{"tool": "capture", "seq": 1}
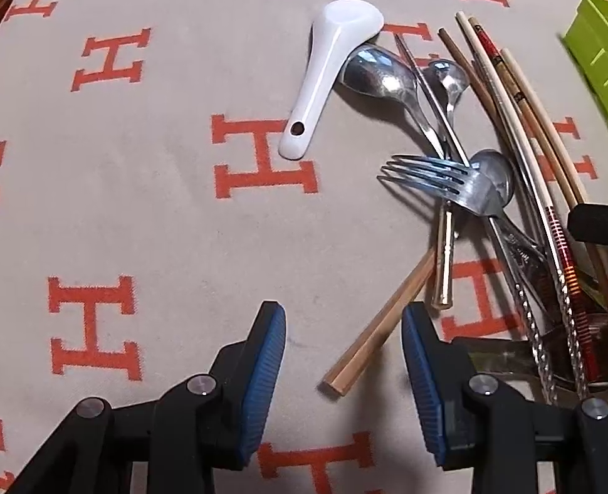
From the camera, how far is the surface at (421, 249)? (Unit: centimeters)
The range from the camera to the surface at (421, 249) is 16.8 cm.
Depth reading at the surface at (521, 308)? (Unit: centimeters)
Relative to the camera, the surface at (521, 308) sits at a depth of 15.3 cm.
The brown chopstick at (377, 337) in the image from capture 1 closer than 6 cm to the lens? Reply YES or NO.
NO
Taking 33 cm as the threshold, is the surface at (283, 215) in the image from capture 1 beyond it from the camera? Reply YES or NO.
NO
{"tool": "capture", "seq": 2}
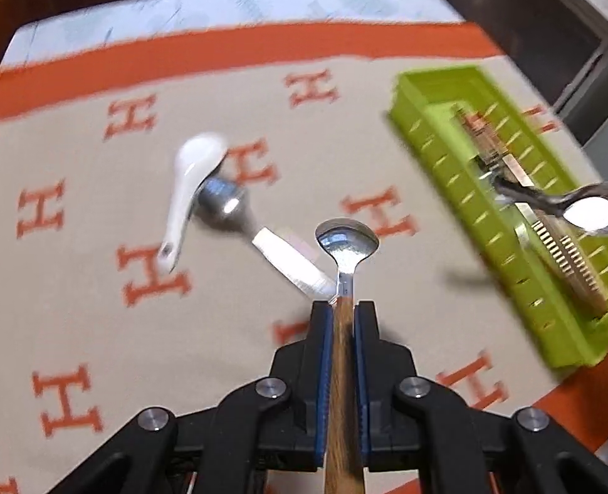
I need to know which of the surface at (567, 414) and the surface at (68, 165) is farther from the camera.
For the surface at (567, 414) versus the surface at (68, 165), the deeper object is the surface at (68, 165).
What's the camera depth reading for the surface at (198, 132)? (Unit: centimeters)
The distance from the camera to the surface at (198, 132) is 31.1 cm.
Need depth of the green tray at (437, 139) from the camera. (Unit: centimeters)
The estimated depth of the green tray at (437, 139) from the camera is 30.1 cm.
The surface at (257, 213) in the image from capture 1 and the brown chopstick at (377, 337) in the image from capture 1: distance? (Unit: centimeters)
Taking depth into account, the surface at (257, 213) in the image from capture 1 and the brown chopstick at (377, 337) in the image from capture 1 are 7.3 cm apart.
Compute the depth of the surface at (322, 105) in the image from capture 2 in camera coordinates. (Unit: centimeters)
The camera sees the surface at (322, 105) in the image from capture 2 at a depth of 34.5 cm.
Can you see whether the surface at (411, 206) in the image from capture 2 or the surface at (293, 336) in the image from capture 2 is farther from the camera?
Looking at the surface at (411, 206) in the image from capture 2 and the surface at (293, 336) in the image from capture 2, the one further back is the surface at (411, 206) in the image from capture 2.
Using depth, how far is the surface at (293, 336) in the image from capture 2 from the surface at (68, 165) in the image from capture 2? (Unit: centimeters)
Between the surface at (293, 336) in the image from capture 2 and the surface at (68, 165) in the image from capture 2, the distance is 23.2 cm.
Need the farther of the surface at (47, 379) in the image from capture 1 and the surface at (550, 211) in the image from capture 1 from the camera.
As for the surface at (47, 379) in the image from capture 1 and the surface at (550, 211) in the image from capture 1, the farther away is the surface at (550, 211) in the image from capture 1.
